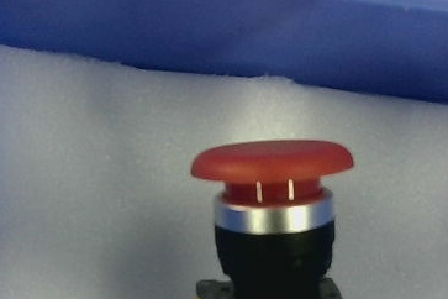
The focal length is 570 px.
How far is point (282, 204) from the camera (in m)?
0.13
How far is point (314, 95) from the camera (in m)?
0.18
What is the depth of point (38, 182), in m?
0.17
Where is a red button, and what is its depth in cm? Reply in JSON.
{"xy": [268, 172], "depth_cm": 12.9}
